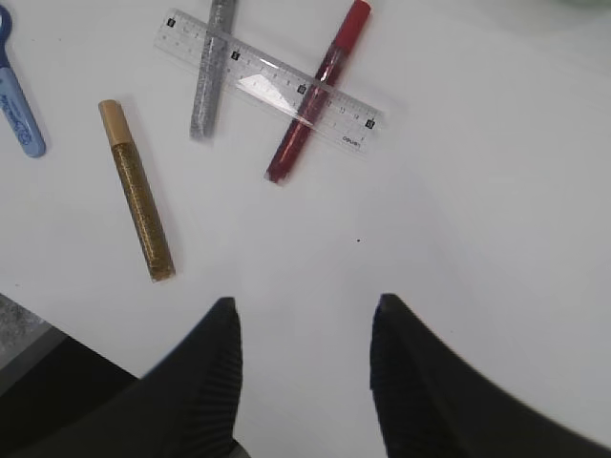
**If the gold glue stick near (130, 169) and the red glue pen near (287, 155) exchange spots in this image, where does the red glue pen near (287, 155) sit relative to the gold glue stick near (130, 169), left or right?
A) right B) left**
B

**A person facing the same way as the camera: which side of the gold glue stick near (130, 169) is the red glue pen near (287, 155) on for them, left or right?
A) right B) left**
A

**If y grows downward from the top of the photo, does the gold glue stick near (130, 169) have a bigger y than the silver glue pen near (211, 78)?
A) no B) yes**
B

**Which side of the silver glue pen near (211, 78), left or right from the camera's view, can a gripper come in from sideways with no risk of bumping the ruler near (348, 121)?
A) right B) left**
B

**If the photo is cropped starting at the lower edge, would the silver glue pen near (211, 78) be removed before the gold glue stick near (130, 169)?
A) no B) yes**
A

